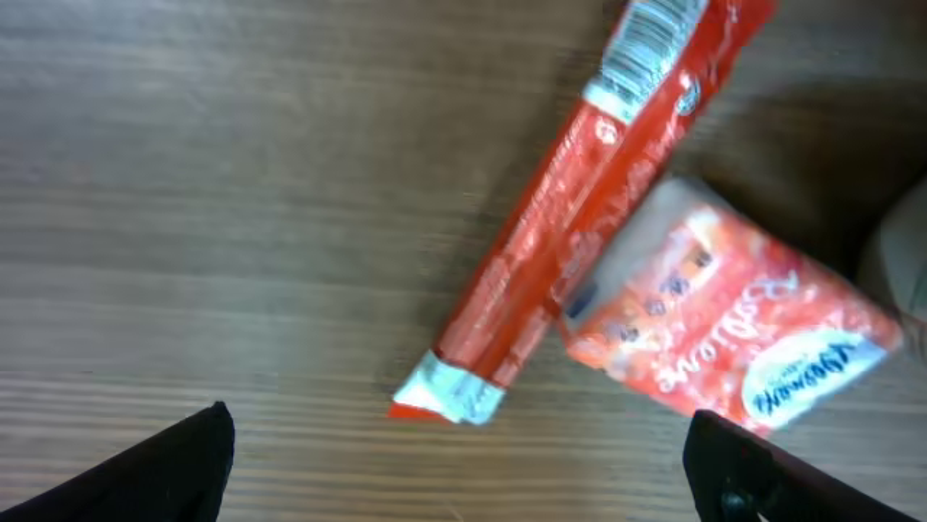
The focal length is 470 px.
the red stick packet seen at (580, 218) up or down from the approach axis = up
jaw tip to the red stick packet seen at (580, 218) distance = 6.2 centimetres
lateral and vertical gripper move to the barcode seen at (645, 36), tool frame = right by 4.2 centimetres; up by 7.3 centimetres
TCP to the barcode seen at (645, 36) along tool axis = 4.6 centimetres
